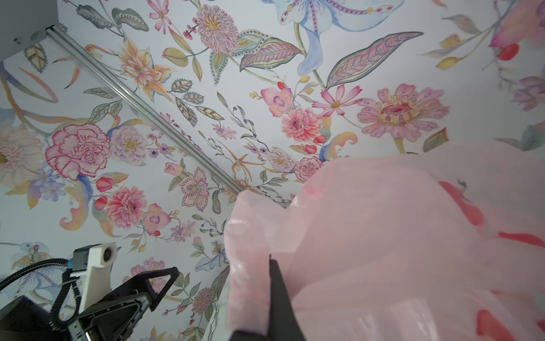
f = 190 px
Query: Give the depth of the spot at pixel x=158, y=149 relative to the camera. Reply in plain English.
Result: Its depth is about 750 mm.
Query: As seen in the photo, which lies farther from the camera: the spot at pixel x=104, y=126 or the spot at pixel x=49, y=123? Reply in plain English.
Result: The spot at pixel x=104, y=126 is further.
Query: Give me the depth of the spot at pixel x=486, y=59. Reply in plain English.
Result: It's roughly 279 mm from the lens.
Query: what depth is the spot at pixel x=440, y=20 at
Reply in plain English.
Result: The depth is 267 mm.
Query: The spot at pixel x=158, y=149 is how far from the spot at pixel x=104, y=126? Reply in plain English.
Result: It's about 175 mm.
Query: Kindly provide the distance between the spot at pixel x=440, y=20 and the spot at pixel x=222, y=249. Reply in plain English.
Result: The distance is about 956 mm.
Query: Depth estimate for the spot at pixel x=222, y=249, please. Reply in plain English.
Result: I'd say 891 mm.
